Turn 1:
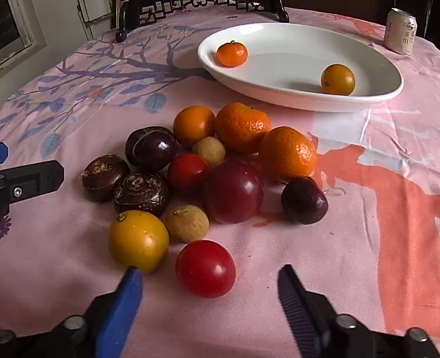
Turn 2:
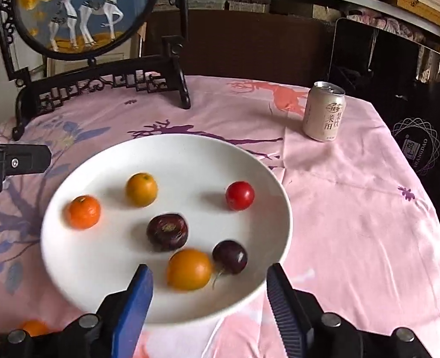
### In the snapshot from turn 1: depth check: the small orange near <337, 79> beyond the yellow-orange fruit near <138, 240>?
Yes

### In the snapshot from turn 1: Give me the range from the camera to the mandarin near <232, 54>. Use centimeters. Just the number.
29

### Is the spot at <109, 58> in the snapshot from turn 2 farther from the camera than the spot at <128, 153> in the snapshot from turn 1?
Yes

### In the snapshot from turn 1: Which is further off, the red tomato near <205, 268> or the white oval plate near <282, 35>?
white oval plate

